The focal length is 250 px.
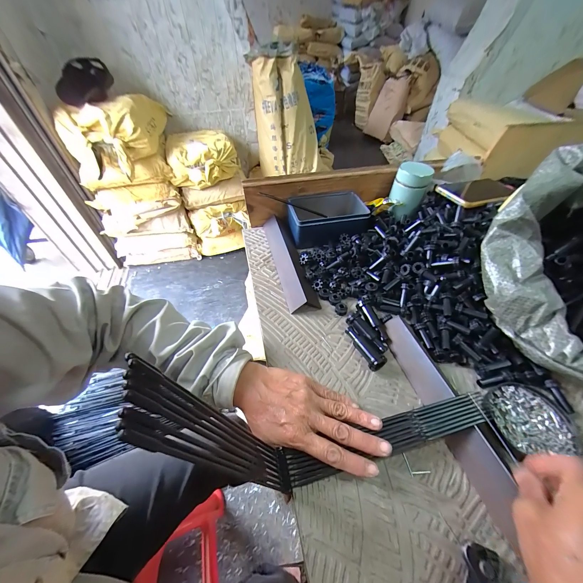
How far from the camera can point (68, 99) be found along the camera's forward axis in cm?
135.1

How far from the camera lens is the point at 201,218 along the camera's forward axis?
1601 millimetres

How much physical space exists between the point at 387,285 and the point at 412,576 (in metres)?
0.310

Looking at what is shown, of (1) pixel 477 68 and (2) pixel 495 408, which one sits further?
(1) pixel 477 68

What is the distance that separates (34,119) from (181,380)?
1614mm

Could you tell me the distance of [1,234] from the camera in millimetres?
1507

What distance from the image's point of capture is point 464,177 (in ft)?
1.787

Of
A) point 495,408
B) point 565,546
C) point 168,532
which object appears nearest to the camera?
point 565,546

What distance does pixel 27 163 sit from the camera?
3.846 ft

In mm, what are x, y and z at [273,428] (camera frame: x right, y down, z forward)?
(-19, 142, 255)

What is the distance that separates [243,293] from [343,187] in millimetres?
1136

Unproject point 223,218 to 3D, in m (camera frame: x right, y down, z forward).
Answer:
(-0.451, -0.489, 1.642)

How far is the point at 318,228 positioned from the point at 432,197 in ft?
0.797

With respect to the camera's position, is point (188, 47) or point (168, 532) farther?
point (188, 47)

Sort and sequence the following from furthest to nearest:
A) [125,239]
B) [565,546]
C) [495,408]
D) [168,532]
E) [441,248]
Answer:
[125,239] > [168,532] > [441,248] > [495,408] > [565,546]

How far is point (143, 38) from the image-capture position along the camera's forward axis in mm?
1524

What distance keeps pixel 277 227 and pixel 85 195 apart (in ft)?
4.921

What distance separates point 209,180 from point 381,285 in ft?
4.202

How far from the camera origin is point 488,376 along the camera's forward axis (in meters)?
0.307

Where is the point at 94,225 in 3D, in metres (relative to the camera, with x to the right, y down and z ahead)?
(-1.182, -0.394, 1.481)

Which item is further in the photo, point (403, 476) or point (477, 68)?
point (477, 68)

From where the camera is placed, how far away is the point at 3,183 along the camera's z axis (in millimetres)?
1282

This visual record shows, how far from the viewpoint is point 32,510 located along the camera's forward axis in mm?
183
